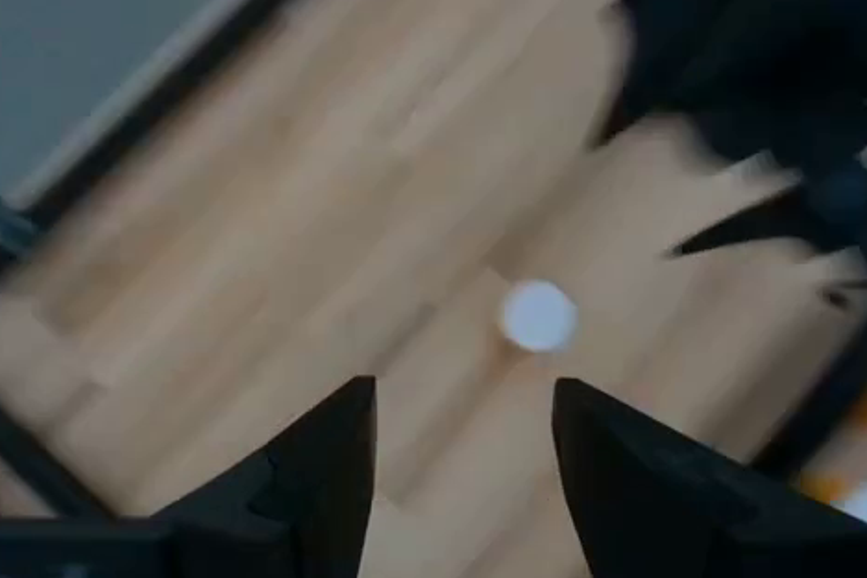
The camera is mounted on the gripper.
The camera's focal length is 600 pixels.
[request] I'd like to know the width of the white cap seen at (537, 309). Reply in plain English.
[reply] The white cap seen at (537, 309) is roughly 48 millimeters across.
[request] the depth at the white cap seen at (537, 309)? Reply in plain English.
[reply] The depth of the white cap seen at (537, 309) is 384 millimeters.
